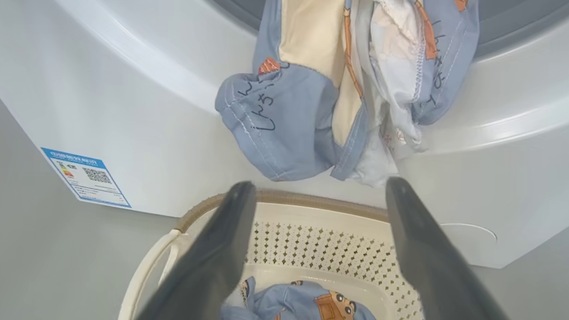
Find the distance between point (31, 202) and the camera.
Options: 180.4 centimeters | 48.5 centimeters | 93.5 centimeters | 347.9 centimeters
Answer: 48.5 centimeters
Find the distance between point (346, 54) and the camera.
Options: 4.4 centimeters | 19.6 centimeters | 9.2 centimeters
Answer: 19.6 centimeters
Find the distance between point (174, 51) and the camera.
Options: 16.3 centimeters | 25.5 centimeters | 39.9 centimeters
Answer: 25.5 centimeters
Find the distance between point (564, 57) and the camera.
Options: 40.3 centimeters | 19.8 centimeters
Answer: 19.8 centimeters
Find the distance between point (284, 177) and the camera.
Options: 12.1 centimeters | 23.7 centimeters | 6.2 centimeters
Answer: 23.7 centimeters
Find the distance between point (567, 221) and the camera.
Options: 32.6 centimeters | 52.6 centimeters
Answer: 32.6 centimeters
